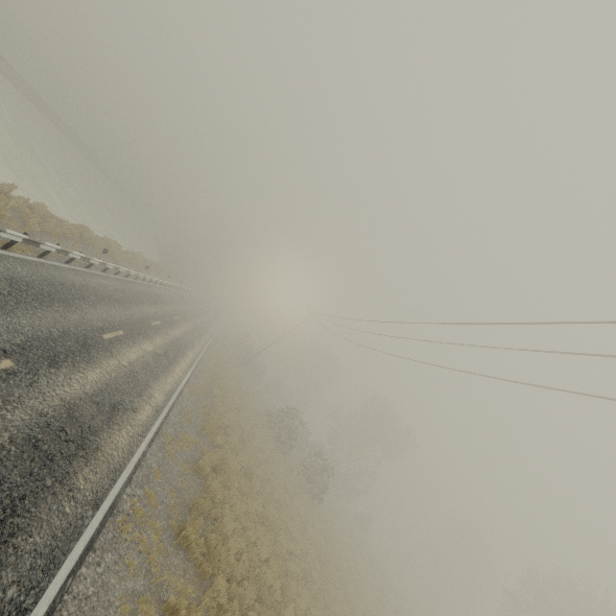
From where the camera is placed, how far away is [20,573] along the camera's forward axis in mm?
4660

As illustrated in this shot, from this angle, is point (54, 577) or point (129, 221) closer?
point (54, 577)

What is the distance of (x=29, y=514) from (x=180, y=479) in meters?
6.00

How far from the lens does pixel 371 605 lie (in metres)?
20.7

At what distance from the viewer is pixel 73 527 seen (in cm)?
593

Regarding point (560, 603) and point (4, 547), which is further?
point (560, 603)

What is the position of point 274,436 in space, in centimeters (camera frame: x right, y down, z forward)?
(-316, 1180, 3061)

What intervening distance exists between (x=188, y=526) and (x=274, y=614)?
14.7 ft

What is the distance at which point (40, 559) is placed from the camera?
16.5 feet

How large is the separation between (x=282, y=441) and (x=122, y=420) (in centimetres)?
2200

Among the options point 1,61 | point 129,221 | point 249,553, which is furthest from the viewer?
point 129,221

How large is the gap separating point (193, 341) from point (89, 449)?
20372mm

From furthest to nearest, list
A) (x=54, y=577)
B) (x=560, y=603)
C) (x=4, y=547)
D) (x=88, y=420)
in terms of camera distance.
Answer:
(x=560, y=603) → (x=88, y=420) → (x=54, y=577) → (x=4, y=547)

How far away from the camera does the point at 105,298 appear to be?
15408 millimetres

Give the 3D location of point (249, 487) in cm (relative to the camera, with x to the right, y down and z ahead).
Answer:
(-283, 851, 1587)

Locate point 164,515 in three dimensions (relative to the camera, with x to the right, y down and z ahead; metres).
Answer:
(-3.84, 5.52, 8.86)

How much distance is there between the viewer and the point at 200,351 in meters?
27.9

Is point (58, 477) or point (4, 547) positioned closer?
point (4, 547)
